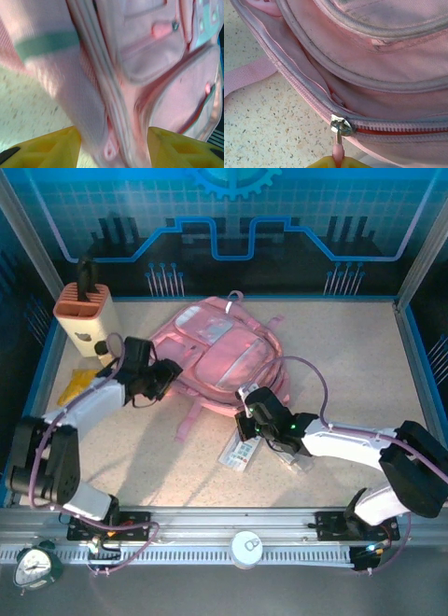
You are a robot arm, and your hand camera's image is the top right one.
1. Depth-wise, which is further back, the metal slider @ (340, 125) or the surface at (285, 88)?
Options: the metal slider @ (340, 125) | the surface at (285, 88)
the surface at (285, 88)
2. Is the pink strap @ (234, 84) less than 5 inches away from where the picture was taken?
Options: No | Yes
No
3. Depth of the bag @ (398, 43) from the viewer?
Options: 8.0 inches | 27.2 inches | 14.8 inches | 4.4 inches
4.4 inches
